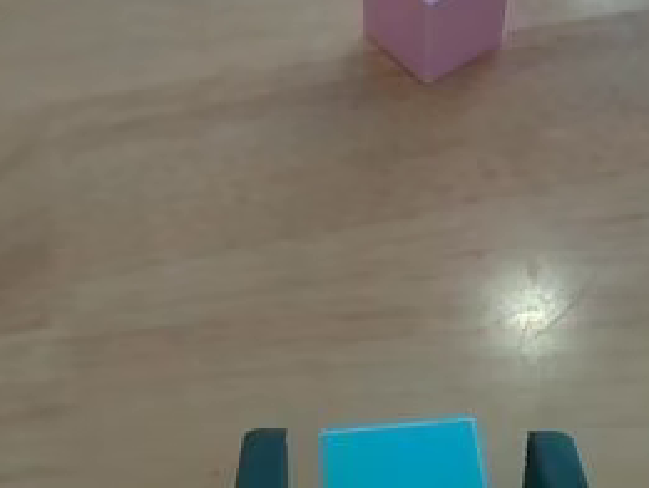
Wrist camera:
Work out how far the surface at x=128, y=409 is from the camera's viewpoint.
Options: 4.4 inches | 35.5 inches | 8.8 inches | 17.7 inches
8.8 inches
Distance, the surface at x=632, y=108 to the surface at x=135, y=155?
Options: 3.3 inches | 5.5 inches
5.5 inches
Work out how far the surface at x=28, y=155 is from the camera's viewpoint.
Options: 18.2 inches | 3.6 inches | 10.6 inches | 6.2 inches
10.6 inches
